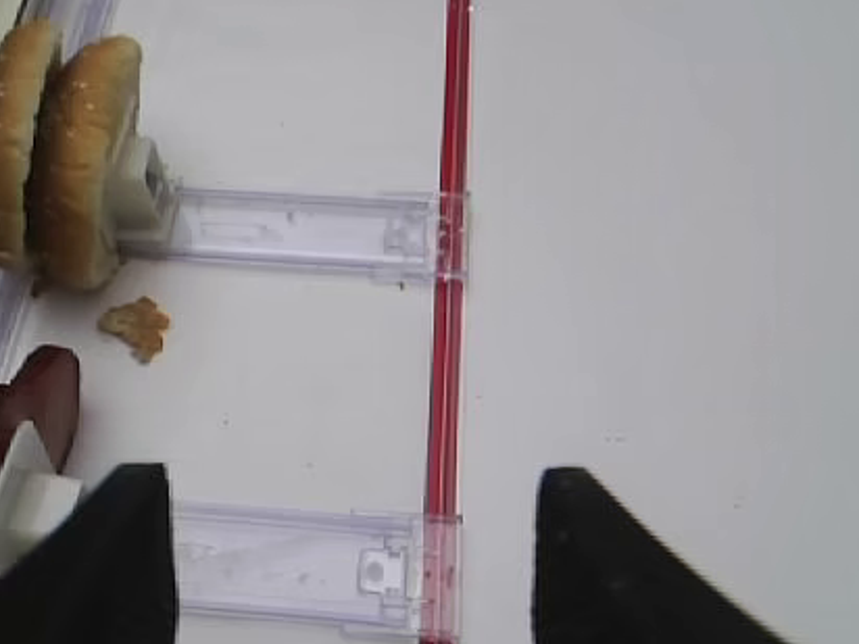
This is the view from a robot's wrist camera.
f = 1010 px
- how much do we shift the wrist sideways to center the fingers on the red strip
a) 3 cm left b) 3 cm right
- b)
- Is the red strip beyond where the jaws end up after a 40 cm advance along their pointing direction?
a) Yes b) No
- b)
